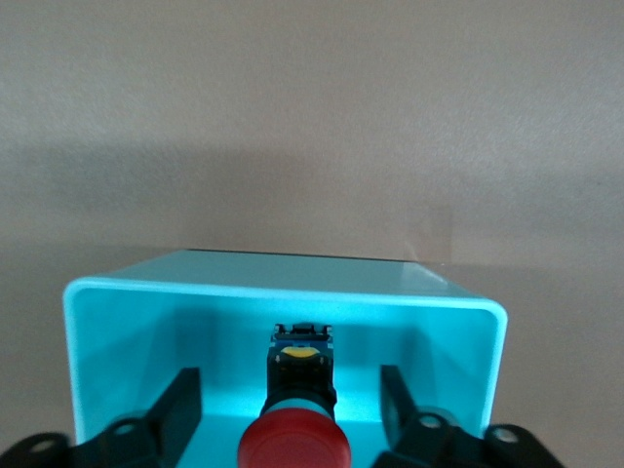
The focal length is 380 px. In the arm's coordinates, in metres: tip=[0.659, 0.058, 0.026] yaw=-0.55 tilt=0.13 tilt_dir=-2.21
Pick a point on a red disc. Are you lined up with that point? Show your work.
Red disc: at (289, 438)
Where the gripper would land: (296, 342)
Gap right in the picture: about 0.003 m
Gap up in the picture: about 0.010 m (measured parallel to the ground, though from here the point appears below the landing spot)
Picture right, in the arm's axes = (cos(yaw), sin(yaw)) = (cos(-0.55), sin(-0.55)) = (0.853, -0.523)
Picture up, in the arm's axes = (-sin(yaw), cos(yaw)) = (0.523, 0.853)
Move = gap right * picture right + gap up * picture up = 0.003 * (0.853, -0.523) + 0.010 * (0.523, 0.853) = (0.008, 0.007) m
Goal = tip + move = (0.659, 0.058) + (0.008, 0.007) = (0.667, 0.065) m
Length of the move = sqrt(0.008^2 + 0.007^2) = 0.011 m
Lined up (within 0.02 m)? 0.011 < 0.02, so yes
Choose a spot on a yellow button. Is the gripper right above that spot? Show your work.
Yellow button: at (293, 351)
Where the gripper would land: (296, 342)
Gap right in the picture: about 0.002 m
Gap up in the picture: about 0.018 m (measured parallel to the ground, though from here the point appears below the landing spot)
Picture right, in the arm's axes = (cos(yaw), sin(yaw)) = (cos(-0.55), sin(-0.55)) = (0.853, -0.523)
Picture up, in the arm's axes = (-sin(yaw), cos(yaw)) = (0.523, 0.853)
Move = gap right * picture right + gap up * picture up = 0.002 * (0.853, -0.523) + 0.018 * (0.523, 0.853) = (0.011, 0.014) m
Goal = tip + move = (0.659, 0.058) + (0.011, 0.014) = (0.670, 0.072) m
Length of the move = sqrt(0.011^2 + 0.014^2) = 0.018 m
Lined up (within 0.02 m)? 0.018 < 0.02, so yes
